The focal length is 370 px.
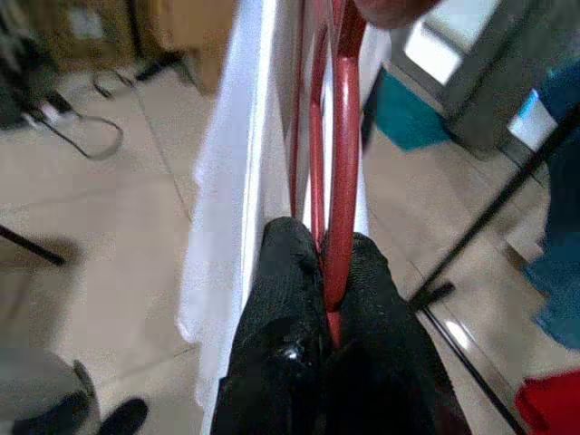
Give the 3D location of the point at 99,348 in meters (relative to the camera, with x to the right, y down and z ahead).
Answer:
(-0.431, 0.296, 0.804)

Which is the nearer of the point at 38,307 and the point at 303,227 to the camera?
the point at 303,227

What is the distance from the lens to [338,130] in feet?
0.205

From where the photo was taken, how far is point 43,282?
2.863ft

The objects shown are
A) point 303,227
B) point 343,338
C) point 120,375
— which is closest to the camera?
point 343,338

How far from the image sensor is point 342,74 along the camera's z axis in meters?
0.062

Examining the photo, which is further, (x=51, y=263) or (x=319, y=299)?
(x=51, y=263)

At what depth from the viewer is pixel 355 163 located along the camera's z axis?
6.2 cm

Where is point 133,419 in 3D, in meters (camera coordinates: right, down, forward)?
(-0.314, 0.401, 0.713)

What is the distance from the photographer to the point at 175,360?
80.6 centimetres

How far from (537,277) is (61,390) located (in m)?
0.636

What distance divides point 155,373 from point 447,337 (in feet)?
2.293

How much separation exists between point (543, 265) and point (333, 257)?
0.560 metres

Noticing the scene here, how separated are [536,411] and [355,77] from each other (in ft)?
3.350

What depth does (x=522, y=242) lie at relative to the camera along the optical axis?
3.548ft

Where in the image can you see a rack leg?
(475,226)

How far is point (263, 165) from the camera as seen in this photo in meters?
0.105

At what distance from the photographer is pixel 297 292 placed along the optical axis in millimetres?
63
